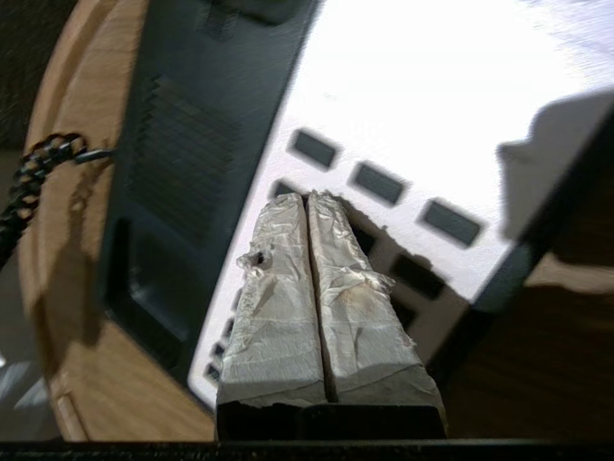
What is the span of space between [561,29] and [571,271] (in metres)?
0.073

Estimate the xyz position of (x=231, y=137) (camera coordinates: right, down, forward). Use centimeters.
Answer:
(-2.5, -3.0, 13.3)

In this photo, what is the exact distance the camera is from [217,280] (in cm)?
15.3

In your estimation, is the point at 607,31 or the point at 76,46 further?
the point at 76,46

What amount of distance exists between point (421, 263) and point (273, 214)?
0.042 metres

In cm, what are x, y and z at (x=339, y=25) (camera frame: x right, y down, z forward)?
(0.8, -5.4, 11.0)

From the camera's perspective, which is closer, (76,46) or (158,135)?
(158,135)

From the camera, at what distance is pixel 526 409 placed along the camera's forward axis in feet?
0.475

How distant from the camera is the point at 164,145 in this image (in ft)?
0.489

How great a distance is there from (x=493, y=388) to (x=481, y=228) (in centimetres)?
7.4

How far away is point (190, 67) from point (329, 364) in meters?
0.106

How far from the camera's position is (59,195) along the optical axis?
24.3 cm

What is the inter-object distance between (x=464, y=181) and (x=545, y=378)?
0.263 feet

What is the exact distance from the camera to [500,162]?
100mm

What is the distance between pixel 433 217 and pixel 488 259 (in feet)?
0.054

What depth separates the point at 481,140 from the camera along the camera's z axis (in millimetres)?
101

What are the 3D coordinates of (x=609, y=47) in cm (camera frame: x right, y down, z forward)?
(6.1, -3.7, 8.9)

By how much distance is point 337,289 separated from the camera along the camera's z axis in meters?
0.091

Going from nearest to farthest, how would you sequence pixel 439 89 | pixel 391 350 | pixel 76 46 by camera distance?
pixel 391 350 → pixel 439 89 → pixel 76 46

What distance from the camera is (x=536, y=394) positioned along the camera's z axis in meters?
0.142

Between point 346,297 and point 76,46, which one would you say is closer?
point 346,297

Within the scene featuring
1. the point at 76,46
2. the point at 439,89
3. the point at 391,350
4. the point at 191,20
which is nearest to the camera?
the point at 391,350

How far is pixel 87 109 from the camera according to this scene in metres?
0.213
